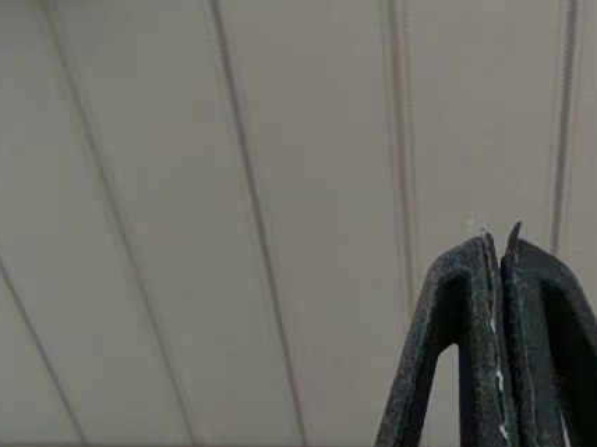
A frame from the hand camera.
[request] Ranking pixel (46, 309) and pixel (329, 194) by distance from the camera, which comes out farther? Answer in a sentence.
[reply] Out of pixel (46, 309) and pixel (329, 194), the one further from the camera is pixel (46, 309).
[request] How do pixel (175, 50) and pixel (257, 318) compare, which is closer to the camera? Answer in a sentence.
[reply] Of pixel (175, 50) and pixel (257, 318), nearest the camera position is pixel (175, 50).
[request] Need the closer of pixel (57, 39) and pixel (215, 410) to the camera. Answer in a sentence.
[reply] Of the two, pixel (57, 39) and pixel (215, 410), the one nearest the camera is pixel (57, 39).
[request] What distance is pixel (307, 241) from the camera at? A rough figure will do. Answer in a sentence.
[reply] Measured from the camera, pixel (307, 241) is 760 millimeters away.
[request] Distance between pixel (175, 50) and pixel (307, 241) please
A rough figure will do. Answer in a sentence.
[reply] As the crow flies, pixel (175, 50) to pixel (307, 241) is 191 millimeters.
